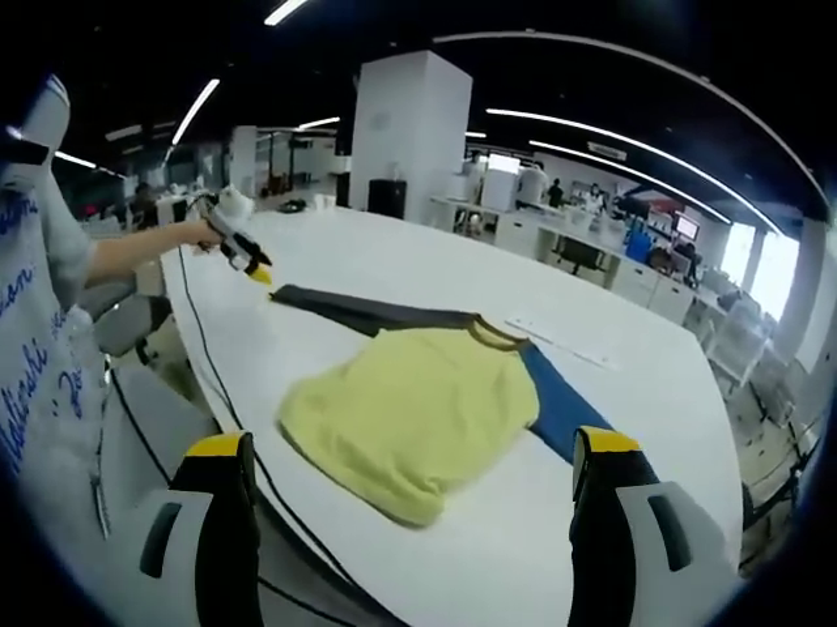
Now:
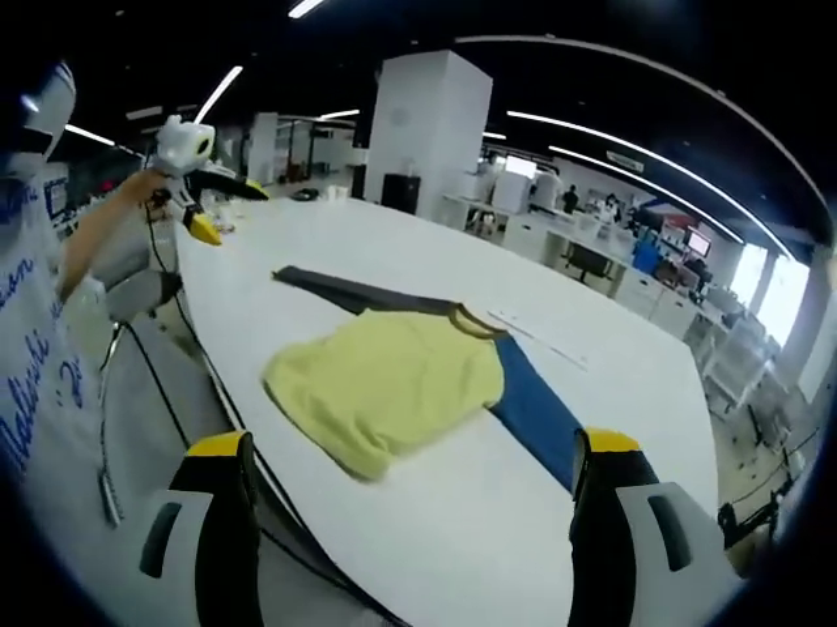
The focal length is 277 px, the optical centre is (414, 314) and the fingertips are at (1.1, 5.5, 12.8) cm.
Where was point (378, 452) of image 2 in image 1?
[429, 497]
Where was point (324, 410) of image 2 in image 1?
[359, 456]
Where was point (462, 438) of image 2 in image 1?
[508, 464]
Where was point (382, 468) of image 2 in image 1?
[434, 513]
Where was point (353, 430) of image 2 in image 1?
[396, 475]
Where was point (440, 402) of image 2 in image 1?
[481, 430]
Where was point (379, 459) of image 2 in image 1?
[431, 504]
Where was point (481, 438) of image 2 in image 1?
[527, 461]
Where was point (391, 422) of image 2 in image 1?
[435, 459]
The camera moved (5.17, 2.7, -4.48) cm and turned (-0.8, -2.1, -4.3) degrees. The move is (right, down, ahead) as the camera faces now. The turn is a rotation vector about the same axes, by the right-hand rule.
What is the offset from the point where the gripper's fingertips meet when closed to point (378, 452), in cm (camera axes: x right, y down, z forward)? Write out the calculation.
Same point in image 1: (429, 497)
Lens distortion: too large to triangulate
Estimated depth ≈ 28.3 cm
Right of the camera ≈ -4.0 cm
Down from the camera ≈ 15.5 cm
From the fingertips = (right, down, depth) − fingertips = (-4.0, 15.5, 28.3) − (1.1, 5.5, 12.8) = (-5.1, 10.0, 15.5) cm
Between the fingers? no
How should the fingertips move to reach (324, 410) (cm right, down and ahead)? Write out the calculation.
Same point in image 1: (359, 456)
Lens distortion: large, but it mostly cancels out here
With the camera's turn undone = (359, 456) rotated by (0.8, 2.1, 4.3) degrees = (360, 446)
Disparity in x = 360 − 324 = 36 px
Pixels from centre = 360 − 414 = -54 px
Depth = (focal length × move right − pixels from centre × move ahead) / disparity = (277 × 5.17 − (-54) × (-4.48)) / 36 = (1432.09 − 241.92) / 36 = 1190.17 / 36 = 33.1 cm
Right of the camera ≈ -11.5 cm
Down from the camera ≈ 12.5 cm
From the fingertips = (right, down, depth) − fingertips = (-11.5, 12.5, 33.1) − (1.1, 5.5, 12.8) = (-12.6, 7.0, 20.3) cm
Between the fingers? no
